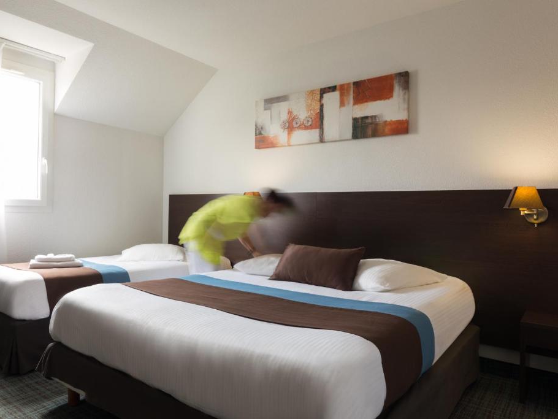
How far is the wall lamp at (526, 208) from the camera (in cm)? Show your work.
Opposite edges: (509, 194), (548, 217)
Real size ~ 27.7 cm
Size in pixels = sqrt((548 - 509)**2 + (217 - 194)**2) = 45 px
Focal length ~ 400 px
Depth = focal length * real size / size in pixels = 400 * 27.7 / 45 = 246.2 cm
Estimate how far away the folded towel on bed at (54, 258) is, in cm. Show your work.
Opposite edges: (34, 258), (75, 257)
Real size ~ 34.6 cm
Size in pixels = sqrt((75 - 34)**2 + (258 - 257)**2) = 41 px
Depth = focal length * real size / size in pixels = 400 * 34.6 / 41 = 337.6 cm
